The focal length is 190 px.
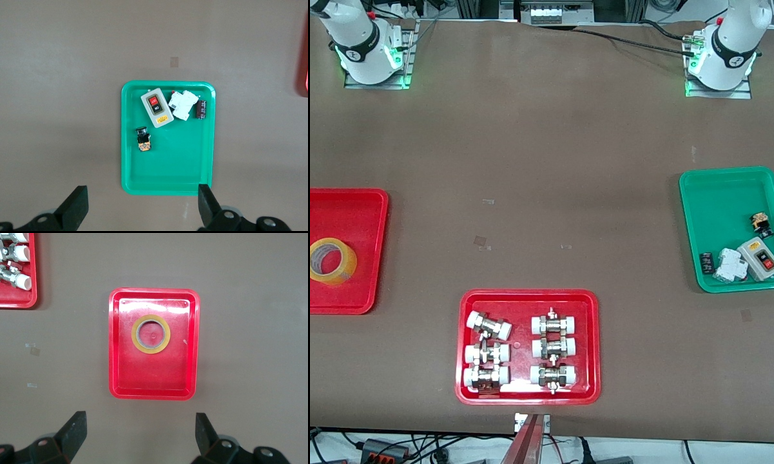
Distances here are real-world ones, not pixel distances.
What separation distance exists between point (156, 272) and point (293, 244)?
1.347ft

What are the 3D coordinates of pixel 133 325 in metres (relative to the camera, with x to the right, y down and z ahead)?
(-0.062, -0.069, 0.534)

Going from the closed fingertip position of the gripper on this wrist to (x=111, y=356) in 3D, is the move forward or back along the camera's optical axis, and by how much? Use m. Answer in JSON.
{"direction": "forward", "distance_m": 0.395}

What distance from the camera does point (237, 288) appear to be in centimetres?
56.2

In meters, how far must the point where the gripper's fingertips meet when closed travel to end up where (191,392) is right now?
0.429

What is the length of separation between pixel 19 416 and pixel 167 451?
508 mm

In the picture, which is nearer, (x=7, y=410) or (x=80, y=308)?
(x=80, y=308)

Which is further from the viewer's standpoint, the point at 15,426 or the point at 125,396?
the point at 15,426

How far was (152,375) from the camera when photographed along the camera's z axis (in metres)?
0.594

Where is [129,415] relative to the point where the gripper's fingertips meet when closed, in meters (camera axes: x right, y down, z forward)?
(-0.075, 0.157, 0.447)

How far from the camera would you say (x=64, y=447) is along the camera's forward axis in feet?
0.377

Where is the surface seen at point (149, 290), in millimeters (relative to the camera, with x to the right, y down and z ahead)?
(-18, -170, 538)

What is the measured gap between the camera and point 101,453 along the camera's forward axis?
626mm

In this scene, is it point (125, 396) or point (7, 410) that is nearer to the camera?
point (125, 396)

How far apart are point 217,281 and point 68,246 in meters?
0.460

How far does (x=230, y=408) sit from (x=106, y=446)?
1.421 ft

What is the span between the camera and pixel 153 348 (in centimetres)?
53.7

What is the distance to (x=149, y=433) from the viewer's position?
24.27 inches

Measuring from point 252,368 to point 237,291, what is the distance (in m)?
0.244

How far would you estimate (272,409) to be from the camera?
1.975ft

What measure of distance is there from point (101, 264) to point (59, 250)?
13.2 centimetres

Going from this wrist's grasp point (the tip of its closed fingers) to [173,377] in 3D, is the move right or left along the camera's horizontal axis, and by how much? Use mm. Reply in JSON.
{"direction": "right", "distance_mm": 69}

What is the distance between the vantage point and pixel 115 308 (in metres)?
0.556

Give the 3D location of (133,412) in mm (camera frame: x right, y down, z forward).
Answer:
(-71, 208, 610)

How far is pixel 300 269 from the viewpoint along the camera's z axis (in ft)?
1.814
